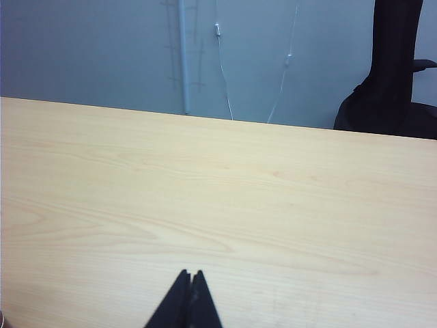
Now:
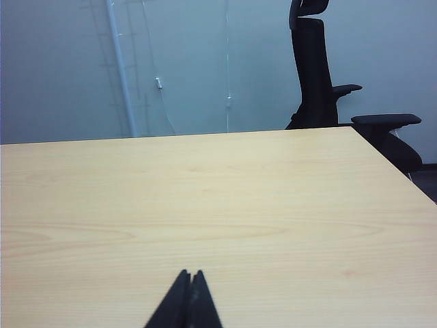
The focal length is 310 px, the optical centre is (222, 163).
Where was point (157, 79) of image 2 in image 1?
[216, 25]
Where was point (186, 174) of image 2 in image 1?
[266, 178]
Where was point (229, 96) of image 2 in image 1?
[289, 54]
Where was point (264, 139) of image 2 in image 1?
[342, 143]
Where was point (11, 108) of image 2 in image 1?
[68, 37]
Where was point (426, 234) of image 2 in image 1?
out of view
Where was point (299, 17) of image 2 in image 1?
out of view
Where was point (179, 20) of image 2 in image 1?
out of view
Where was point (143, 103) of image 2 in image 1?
[198, 49]
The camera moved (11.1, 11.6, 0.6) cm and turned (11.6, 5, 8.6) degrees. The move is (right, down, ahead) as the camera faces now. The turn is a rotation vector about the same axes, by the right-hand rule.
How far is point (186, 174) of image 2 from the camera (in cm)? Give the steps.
In image 1: (266, 178)
Lens distortion: small
With the camera's turn undone = (266, 178) rotated by (-11.6, -5, -8.6) degrees = (246, 237)
Shift in y = 237 - 174 = 63 px
Pixels from centre = 237 - 163 = 74 px
Depth = (focal length · move down - pixels from centre · move ahead) / shift = (310 · 11.6 - 74 · 0.6) / 63 = (3596 - 44.4) / 63 = 3551.6 / 63 = 56.4 cm
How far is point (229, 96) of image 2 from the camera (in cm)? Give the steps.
In image 1: (289, 54)
Lens distortion: small
With the camera's turn undone = (289, 54) rotated by (-11.6, -5, -8.6) degrees = (247, 115)
Shift in y = 115 - 96 = 19 px
Pixels from centre = 115 - 163 = -48 px
Depth = (focal length · move down - pixels from centre · move ahead) / shift = (310 · 11.6 - (-48) · 0.6) / 19 = (3596 - (-28.8)) / 19 = 3624.8 / 19 = 190.8 cm
